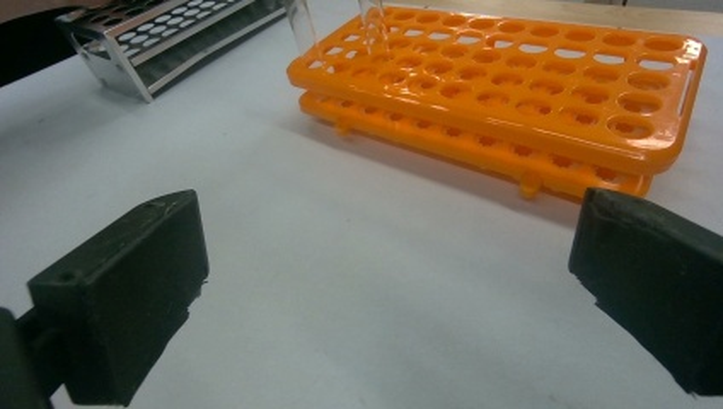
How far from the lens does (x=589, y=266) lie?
0.079 m

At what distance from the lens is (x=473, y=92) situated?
0.215 metres

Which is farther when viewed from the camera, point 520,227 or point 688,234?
point 520,227

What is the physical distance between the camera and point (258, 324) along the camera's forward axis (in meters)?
0.189

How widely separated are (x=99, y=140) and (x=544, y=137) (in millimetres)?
370

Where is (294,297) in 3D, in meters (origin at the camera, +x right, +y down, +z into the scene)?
(-0.036, 0.050, 0.198)

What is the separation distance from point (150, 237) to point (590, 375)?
0.556 ft

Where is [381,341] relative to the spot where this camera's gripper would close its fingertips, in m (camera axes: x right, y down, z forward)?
(0.001, 0.058, 0.062)

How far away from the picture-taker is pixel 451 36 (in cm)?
26.6

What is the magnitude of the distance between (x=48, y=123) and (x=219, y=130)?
0.681ft

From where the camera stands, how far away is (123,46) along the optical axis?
35.4 cm

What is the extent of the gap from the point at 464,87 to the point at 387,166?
7.1 centimetres

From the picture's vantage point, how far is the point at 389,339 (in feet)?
0.572

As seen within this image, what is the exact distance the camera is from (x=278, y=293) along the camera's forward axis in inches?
7.89

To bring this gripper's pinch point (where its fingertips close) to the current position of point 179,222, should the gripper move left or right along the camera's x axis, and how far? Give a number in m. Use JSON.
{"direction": "left", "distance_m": 0.046}

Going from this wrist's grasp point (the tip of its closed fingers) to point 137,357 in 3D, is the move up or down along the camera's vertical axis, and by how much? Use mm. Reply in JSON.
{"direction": "down", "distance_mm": 20}

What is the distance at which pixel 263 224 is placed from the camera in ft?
0.780

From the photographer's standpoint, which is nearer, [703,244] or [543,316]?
[703,244]

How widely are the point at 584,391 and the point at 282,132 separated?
259 millimetres

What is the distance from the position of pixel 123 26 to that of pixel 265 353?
332 millimetres

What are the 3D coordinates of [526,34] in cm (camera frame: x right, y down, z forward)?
(11.3, -11.6, 25.2)

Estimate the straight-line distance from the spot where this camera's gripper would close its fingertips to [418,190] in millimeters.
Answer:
129

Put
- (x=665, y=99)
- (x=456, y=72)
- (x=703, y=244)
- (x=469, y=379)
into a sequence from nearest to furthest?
(x=703, y=244)
(x=469, y=379)
(x=665, y=99)
(x=456, y=72)

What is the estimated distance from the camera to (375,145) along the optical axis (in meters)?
0.275

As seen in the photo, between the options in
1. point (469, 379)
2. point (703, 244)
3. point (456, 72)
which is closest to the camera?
point (703, 244)

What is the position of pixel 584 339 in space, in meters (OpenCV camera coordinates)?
(0.097, 0.059, 0.161)

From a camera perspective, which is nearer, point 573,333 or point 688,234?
point 688,234
